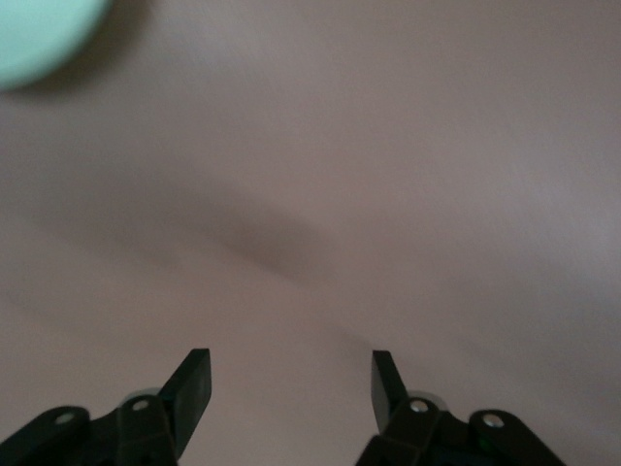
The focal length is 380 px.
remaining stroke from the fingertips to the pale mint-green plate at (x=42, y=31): 6.9 cm.
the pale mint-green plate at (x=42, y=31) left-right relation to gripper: Left.
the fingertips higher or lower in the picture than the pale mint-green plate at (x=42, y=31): Lower.
